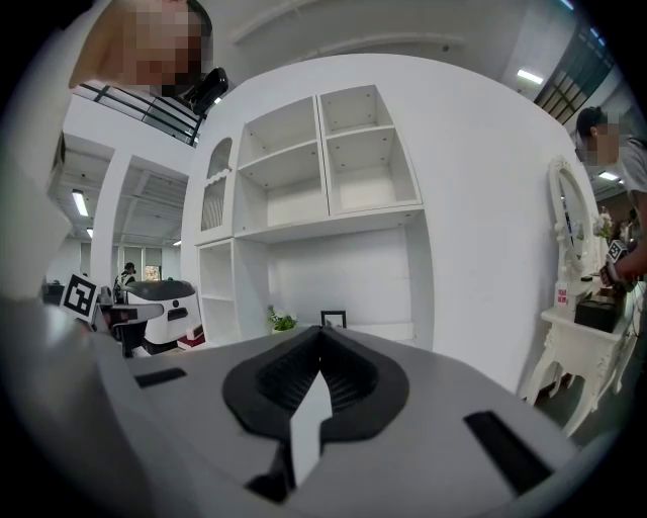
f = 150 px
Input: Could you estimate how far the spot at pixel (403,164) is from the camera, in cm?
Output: about 43.8 centimeters
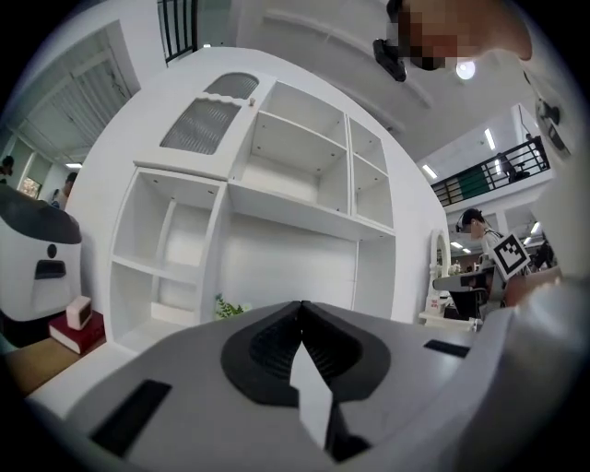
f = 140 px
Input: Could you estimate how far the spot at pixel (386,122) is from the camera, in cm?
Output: about 310.0 centimeters
